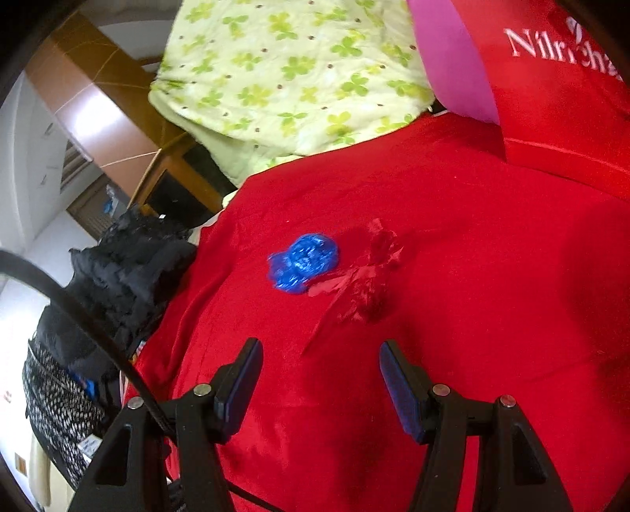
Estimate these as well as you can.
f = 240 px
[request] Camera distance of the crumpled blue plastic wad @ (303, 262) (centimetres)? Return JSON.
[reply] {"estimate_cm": 32.1}
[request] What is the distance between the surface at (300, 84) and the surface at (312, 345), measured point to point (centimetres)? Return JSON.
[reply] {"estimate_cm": 85.7}
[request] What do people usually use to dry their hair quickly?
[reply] A hair dryer
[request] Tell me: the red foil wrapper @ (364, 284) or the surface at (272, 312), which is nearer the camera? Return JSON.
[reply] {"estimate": "red foil wrapper @ (364, 284)"}
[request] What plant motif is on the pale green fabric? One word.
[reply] Clover
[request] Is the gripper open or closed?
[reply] The gripper is open, with its two fingers apart.
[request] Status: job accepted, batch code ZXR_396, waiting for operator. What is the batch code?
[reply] ZXR_396
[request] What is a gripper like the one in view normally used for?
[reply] Grasping and holding objects
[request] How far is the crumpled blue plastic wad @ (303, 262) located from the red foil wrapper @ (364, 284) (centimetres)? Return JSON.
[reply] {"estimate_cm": 10.1}
